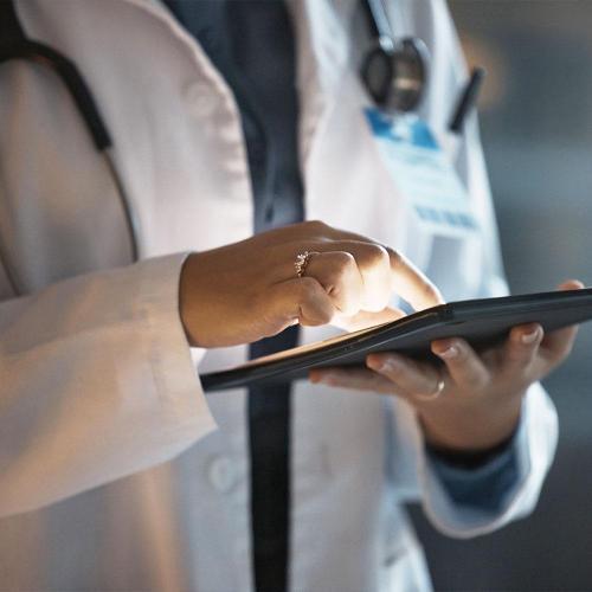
How wide is the stethoscope chest piece, for grasping purposes (centimeters)? Just the number.
4.9
How long is the id badge in actual size (centimeters)? Just the number.
11.8
Give me the direct distance from the cuff of sleeve @ 173,351 to the stethoscope chest piece @ 396,72. I need it in centimeters. Just the number.
30.1
How far does the camera sit from the cuff of sleeve @ 173,351 (centimeters)? Just the number.
75.4
How long is the cuff of sleeve @ 173,351, measured along its longest visible side (centimeters)? Just the number.
11.3
i need the depth for the stethoscope chest piece
I need it in centimeters. Just the number.
92.4
